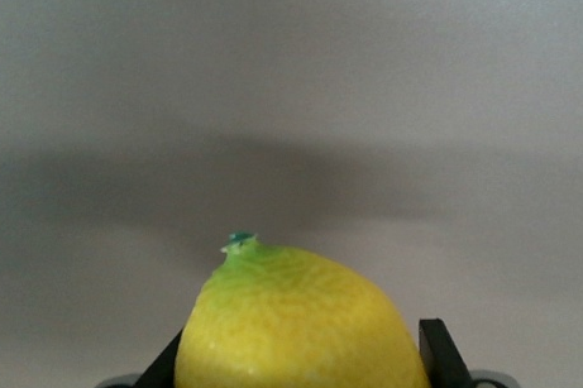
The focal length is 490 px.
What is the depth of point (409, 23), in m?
0.201
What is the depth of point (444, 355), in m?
0.128
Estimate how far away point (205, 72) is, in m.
0.210
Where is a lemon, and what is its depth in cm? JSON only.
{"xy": [299, 363], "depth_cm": 10.3}
